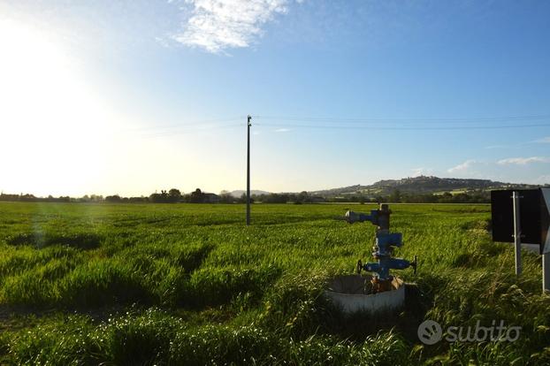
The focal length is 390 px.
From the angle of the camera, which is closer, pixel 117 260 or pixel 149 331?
pixel 149 331

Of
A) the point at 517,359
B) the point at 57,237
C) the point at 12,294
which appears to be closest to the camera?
the point at 517,359

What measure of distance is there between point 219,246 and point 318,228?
1006 centimetres

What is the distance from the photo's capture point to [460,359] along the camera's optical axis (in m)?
4.29

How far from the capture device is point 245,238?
50.6 ft

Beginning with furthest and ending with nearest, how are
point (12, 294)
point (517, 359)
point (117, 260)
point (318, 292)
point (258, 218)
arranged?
point (258, 218)
point (117, 260)
point (12, 294)
point (318, 292)
point (517, 359)

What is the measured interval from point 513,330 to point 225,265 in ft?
19.9

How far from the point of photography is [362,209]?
56.5 meters

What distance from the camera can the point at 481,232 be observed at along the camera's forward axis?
58.1 ft

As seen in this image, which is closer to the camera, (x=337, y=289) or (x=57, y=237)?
(x=337, y=289)

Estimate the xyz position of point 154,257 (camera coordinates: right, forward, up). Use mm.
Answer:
(-3193, 10328, -1977)

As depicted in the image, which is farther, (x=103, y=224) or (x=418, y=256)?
(x=103, y=224)

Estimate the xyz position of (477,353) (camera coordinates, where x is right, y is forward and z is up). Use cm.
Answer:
(216, 418, -182)

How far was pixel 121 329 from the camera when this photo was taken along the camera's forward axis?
5004 mm

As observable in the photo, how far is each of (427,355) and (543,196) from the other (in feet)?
10.0

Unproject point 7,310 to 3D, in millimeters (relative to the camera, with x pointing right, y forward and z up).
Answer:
(-4938, 7207, -2359)

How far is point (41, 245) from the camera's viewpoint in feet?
52.9

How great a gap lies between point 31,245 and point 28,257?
5.08 meters

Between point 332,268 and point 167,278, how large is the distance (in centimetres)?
330

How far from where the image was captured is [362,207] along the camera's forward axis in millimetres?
65875

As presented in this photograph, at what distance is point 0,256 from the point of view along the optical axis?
38.2 feet

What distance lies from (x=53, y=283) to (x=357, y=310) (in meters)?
6.29

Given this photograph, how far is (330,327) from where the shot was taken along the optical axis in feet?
17.6
